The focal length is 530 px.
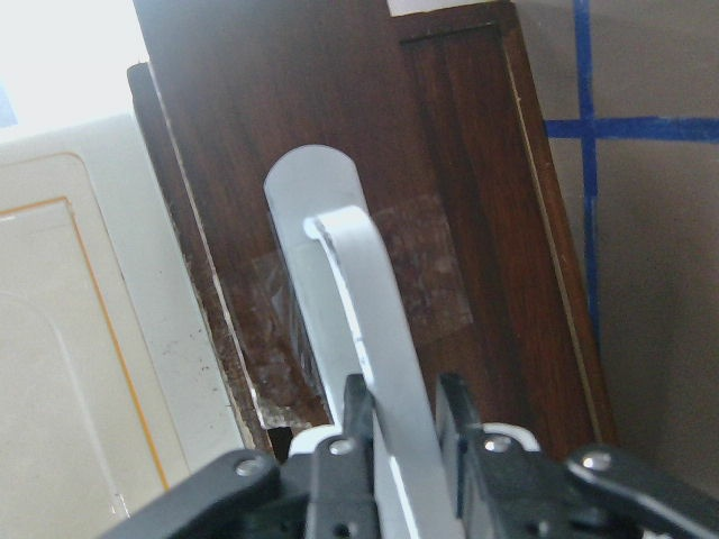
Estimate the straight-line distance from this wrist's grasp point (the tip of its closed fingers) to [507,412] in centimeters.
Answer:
15.3

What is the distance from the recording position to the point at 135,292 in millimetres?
239

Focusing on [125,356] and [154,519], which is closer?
[154,519]

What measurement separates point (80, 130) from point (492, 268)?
0.211 m

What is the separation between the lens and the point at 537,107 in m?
0.289

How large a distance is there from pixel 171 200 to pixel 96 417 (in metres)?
0.103

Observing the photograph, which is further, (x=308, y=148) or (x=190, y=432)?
(x=190, y=432)

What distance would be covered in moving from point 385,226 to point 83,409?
0.168m

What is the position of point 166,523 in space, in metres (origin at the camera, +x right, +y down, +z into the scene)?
(-0.034, 0.043, 0.087)

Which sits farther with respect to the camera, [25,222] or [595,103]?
[595,103]

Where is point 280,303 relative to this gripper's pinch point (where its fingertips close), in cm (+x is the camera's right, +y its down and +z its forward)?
(-3.8, -2.8, 0.1)

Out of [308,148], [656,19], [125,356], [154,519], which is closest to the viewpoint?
[154,519]

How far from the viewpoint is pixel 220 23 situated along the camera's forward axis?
0.495 feet

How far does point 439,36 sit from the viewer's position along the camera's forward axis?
27.3 centimetres

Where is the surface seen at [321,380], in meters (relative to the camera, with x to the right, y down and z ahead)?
(-0.015, 0.035, 0.164)

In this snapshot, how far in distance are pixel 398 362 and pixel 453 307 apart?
48mm

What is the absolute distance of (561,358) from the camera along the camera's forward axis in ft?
0.983

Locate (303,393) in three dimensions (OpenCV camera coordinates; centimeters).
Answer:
(-2.0, 4.0, 16.5)

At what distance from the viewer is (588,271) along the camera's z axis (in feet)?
0.965

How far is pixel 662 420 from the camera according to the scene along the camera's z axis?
0.282 metres

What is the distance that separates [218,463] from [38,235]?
0.569 ft

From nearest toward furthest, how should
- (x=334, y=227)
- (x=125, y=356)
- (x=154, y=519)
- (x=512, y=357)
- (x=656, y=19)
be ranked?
1. (x=154, y=519)
2. (x=334, y=227)
3. (x=656, y=19)
4. (x=125, y=356)
5. (x=512, y=357)

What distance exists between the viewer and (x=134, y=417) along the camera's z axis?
0.241 m

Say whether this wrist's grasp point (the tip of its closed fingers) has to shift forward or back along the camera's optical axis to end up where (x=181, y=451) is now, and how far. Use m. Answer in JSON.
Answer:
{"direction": "forward", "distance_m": 0.088}

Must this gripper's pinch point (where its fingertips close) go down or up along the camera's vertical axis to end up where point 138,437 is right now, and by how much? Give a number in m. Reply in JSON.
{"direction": "down", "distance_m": 0.040}

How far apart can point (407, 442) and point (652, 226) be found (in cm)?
18.0

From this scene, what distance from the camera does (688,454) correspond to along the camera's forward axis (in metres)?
0.273
